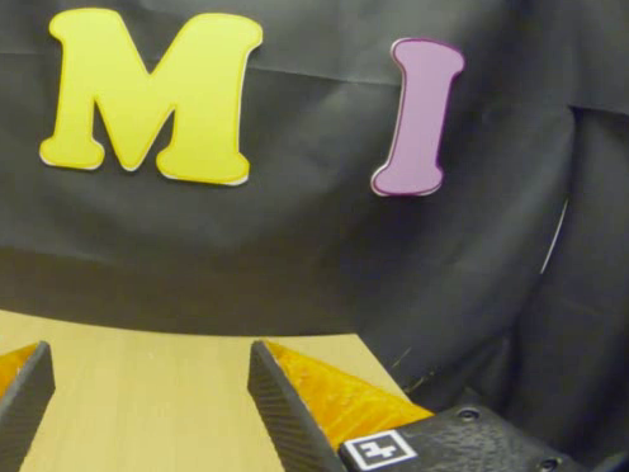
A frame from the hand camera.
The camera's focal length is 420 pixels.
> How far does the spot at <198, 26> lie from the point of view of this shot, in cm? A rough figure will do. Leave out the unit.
56
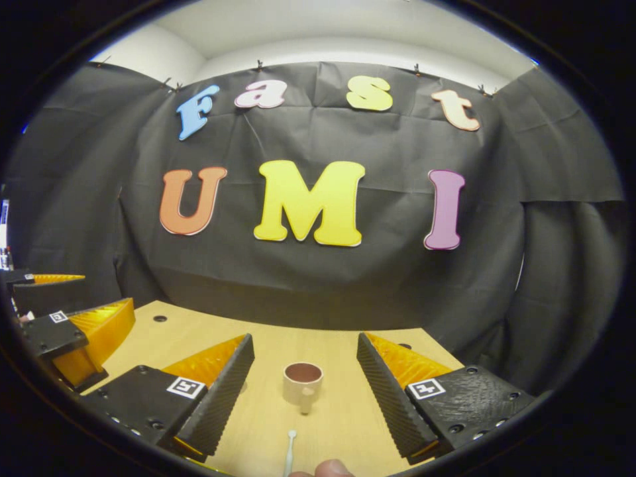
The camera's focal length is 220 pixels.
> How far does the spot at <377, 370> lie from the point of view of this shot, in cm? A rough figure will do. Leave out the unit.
10
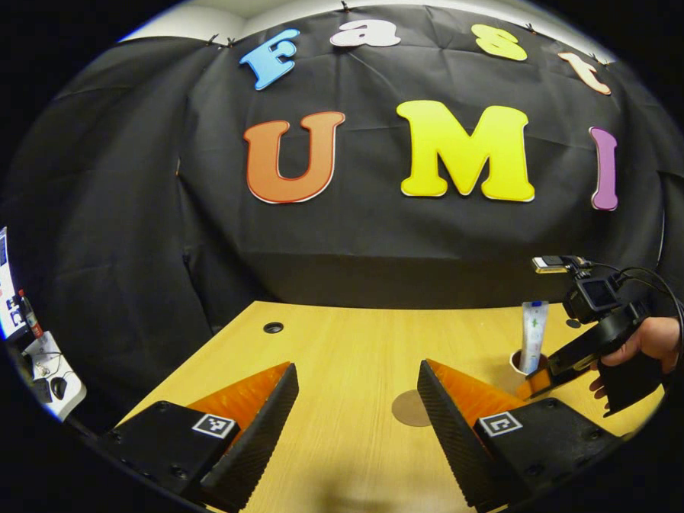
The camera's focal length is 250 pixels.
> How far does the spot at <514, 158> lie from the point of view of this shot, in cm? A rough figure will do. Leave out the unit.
45
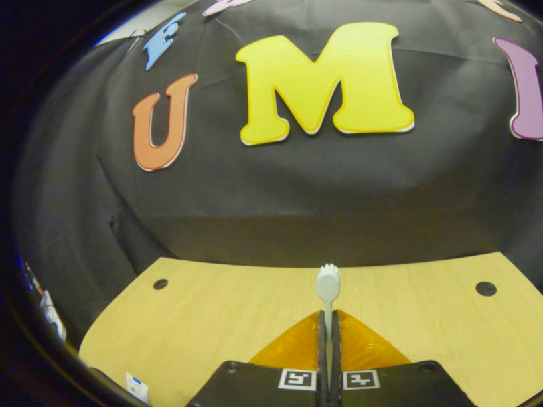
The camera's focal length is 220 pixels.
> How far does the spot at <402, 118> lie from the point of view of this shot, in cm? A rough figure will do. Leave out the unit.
31
